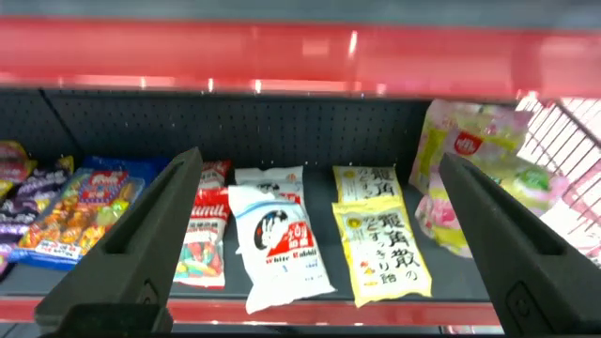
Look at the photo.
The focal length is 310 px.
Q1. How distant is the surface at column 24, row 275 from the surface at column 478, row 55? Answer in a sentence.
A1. In the real scene, the surface at column 478, row 55 and the surface at column 24, row 275 are separated by 587 millimeters, point to point.

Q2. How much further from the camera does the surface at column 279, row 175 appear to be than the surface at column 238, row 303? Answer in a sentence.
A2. Taking the surface at column 238, row 303 as the reference, the surface at column 279, row 175 is farther away by 124 millimeters.

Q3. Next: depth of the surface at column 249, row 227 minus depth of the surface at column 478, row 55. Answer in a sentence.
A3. The range offset of the surface at column 249, row 227 beyond the surface at column 478, row 55 is 278 millimeters.

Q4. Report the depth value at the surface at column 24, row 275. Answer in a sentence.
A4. The surface at column 24, row 275 sits 435 millimeters from the camera.

